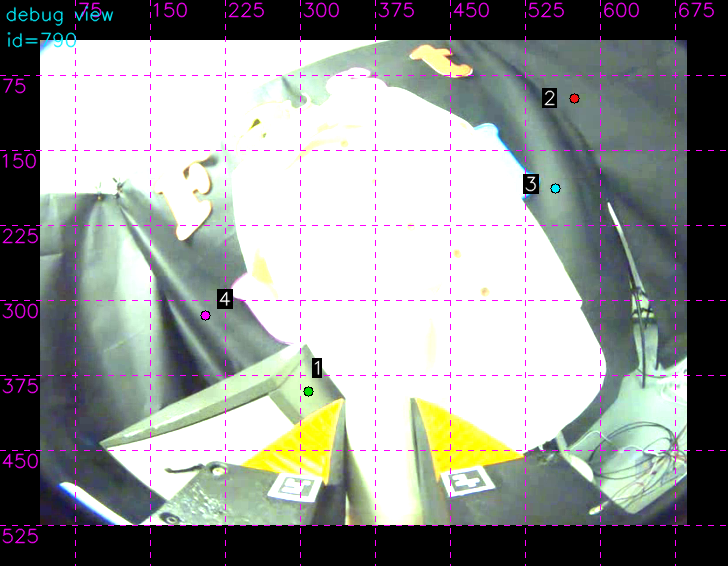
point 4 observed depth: 79.1 cm
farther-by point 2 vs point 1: 24.5 cm
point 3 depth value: 71.2 cm
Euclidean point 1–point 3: 91.4 cm
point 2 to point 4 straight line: 149.4 cm
